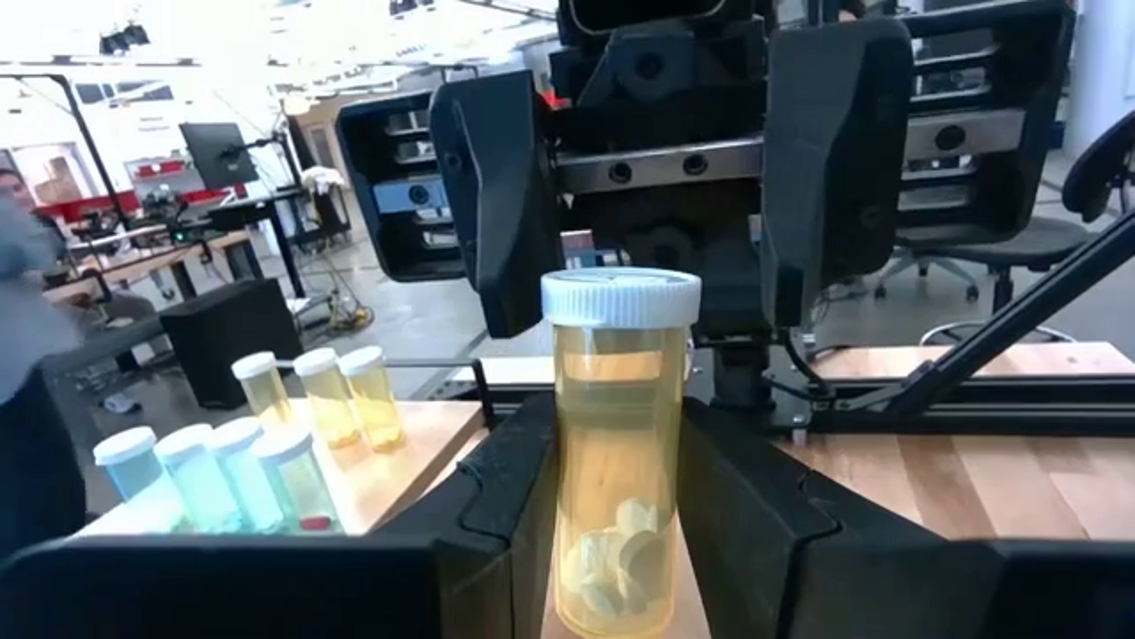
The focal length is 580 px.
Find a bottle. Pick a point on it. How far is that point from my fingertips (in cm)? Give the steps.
Where the fingertips would meet: at (624, 424), depth ≈ 11.0 cm
Bottle: at (364, 362), depth ≈ 34.9 cm
Forward = object depth - fingertip depth = 34.9 - 11.0 = 23.9 cm
Right of the fingertips ≈ -13.6 cm
Down from the fingertips ≈ 0.5 cm
Distance = sqrt(forward^2 + right^2 + down^2) = sqrt(23.9^2 + (-13.6)^2 + 0.5^2) = 27.5 cm
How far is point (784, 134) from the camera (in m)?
0.107
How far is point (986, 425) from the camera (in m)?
0.491
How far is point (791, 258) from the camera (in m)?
0.095
